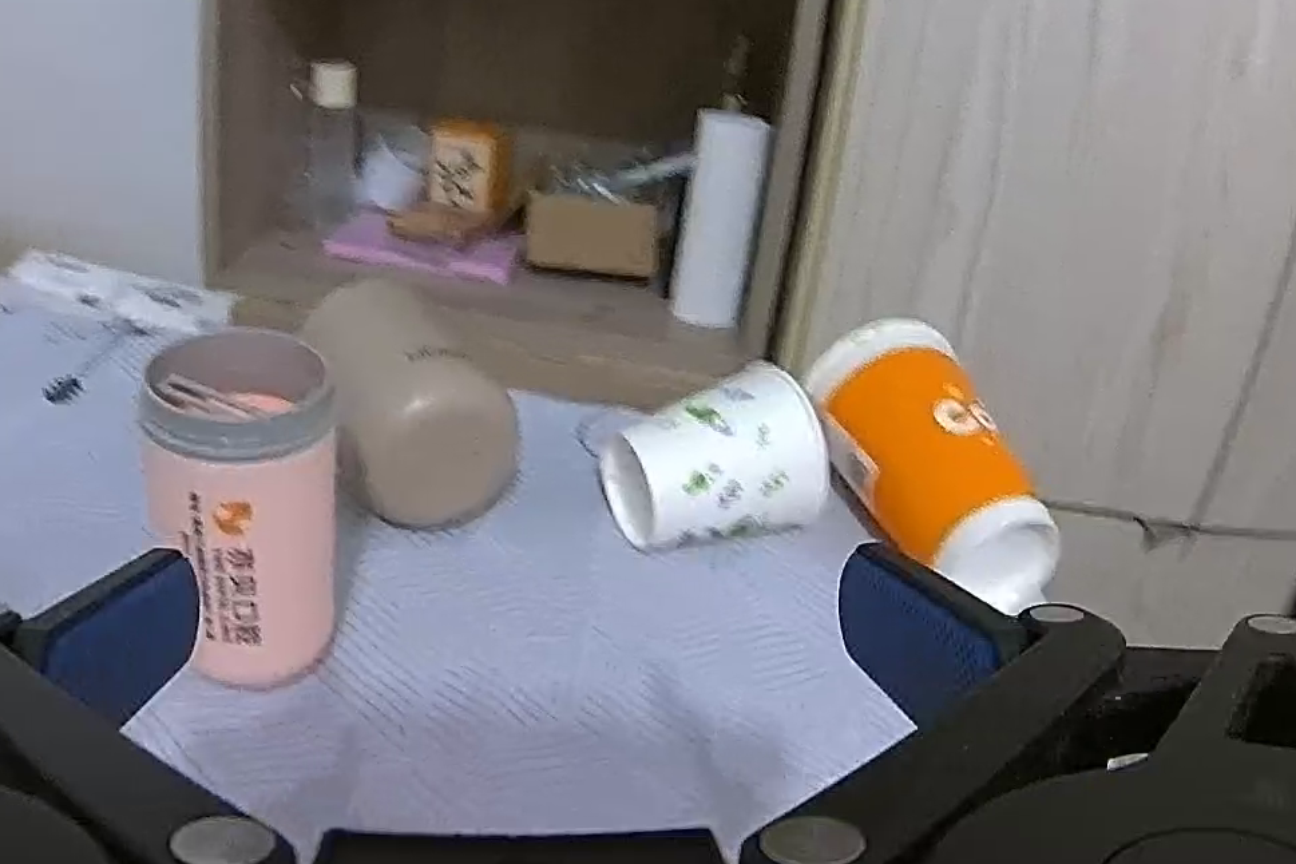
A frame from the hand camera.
Input: If the orange cup @ (x=916, y=444) and the pink cup @ (x=241, y=492) were towed in a line straight toward the camera, would the orange cup @ (x=916, y=444) be in front?
(a) no
(b) yes
Output: (a)
Input: Which way should the camera turn, right or left, for the orange cup @ (x=916, y=444) to still be visible after whatever is at the centre of the current view has left the frame?
(a) right
(b) left
Output: (a)
Input: To stop the pink cup @ (x=241, y=492) from being pushed sideways into the orange cup @ (x=916, y=444), which side of the pink cup @ (x=241, y=492) should a stopper go on, right or left, as the camera sees it?
(a) right
(b) left
Output: (a)
Input: Which of the orange cup @ (x=916, y=444) or the pink cup @ (x=241, y=492) would a ball rolled straight from the camera at constant speed take longer to hit, if aimed at each in turn?
(a) the orange cup
(b) the pink cup
Output: (a)
